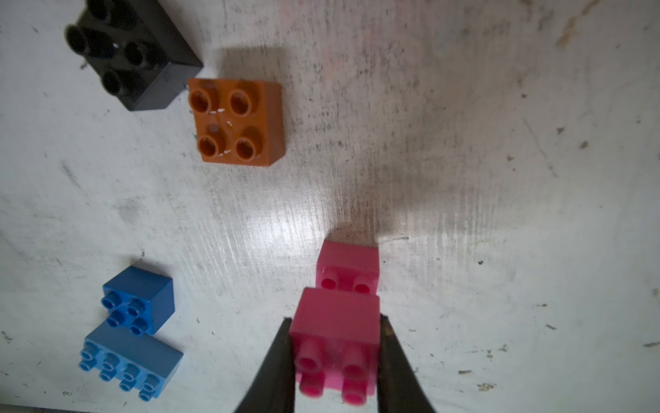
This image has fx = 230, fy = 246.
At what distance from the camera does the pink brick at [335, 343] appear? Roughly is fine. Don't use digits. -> eight centimetres
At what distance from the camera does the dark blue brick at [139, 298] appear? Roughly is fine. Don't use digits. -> fourteen centimetres
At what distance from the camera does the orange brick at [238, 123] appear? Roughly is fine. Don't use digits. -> ten centimetres
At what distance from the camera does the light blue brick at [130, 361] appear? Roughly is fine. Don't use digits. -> seventeen centimetres
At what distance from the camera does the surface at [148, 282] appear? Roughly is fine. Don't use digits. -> fifteen centimetres
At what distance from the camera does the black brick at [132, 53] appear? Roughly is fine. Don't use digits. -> nine centimetres
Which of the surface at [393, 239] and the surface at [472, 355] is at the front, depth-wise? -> the surface at [393, 239]
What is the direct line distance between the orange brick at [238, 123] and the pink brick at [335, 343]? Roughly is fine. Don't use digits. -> nine centimetres
